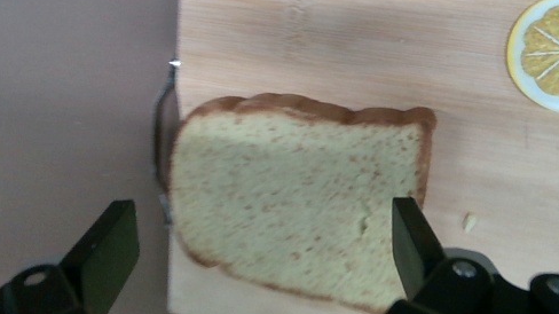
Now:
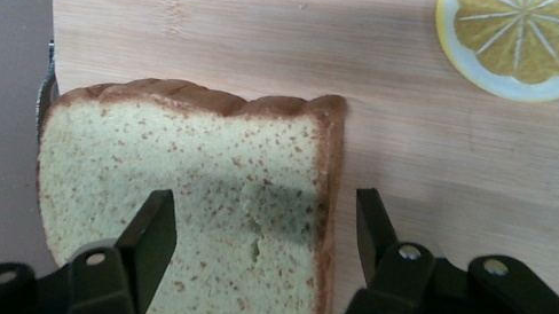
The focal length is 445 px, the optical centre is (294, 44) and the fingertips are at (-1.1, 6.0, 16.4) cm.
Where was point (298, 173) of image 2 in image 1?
[403, 166]
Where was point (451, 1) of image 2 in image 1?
[519, 42]
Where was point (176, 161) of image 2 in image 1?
[301, 158]
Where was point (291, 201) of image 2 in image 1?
[395, 187]
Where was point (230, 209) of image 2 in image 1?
[345, 194]
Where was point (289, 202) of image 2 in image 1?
[394, 188]
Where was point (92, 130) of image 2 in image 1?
[225, 135]
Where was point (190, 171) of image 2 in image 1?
[313, 166]
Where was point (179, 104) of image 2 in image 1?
[306, 115]
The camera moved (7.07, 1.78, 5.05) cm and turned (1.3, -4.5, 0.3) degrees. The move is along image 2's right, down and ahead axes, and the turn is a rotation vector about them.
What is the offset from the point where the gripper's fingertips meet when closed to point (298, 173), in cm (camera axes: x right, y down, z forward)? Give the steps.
Match in image 1: (403, 166)
Lens distortion: small
With the camera's turn undone = (403, 166) rotated by (-1.3, 4.5, -0.3) degrees = (442, 179)
Disparity in x = 442 - 298 = 144 px
Pixels from centre = 442 - 294 = 148 px
Depth = (focal length × move right - pixels from centre × move ahead) / disparity = (445 × 7.07 - 148 × 5.05) / 144 = (3146.15 - 747.4) / 144 = 2398.75 / 144 = 16.7 cm
Right of the camera = (x - centre x) × depth / focal length = (298 - 294) × 16.7 / 445 = 0.2 cm
Down from the camera = (y - centre y) × depth / focal length = (173 - 44) × 16.7 / 445 = 4.8 cm
From the fingertips = (right, down, depth) - fingertips = (0.2, 4.8, 16.7) - (-1.1, 6.0, 16.4) = (1.3, -1.2, 0.3) cm
If I closed now, would that point be between the fingertips? maybe
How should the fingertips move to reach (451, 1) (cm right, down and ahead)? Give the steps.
Match in image 1: (519, 42)
Lens distortion: small
With the camera's turn undone = (519, 42) rotated by (-1.3, 4.5, -0.3) degrees = (565, 51)
Disparity in x = 565 - 451 = 114 px
Pixels from centre = 565 - 294 = 271 px
Depth = (focal length × move right - pixels from centre × move ahead) / disparity = (445 × 7.07 - 271 × 5.05) / 114 = (3146.15 - 1368.55) / 114 = 1777.6 / 114 = 15.6 cm
Right of the camera = (x - centre x) × depth / focal length = (451 - 294) × 15.6 / 445 = 5.5 cm
Down from the camera = (y - centre y) × depth / focal length = (1 - 44) × 15.6 / 445 = -1.5 cm
From the fingertips = (right, down, depth) - fingertips = (5.5, -1.5, 15.6) - (-1.1, 6.0, 16.4) = (6.6, -7.5, -0.8) cm
If I closed now, would that point be between the fingertips? no
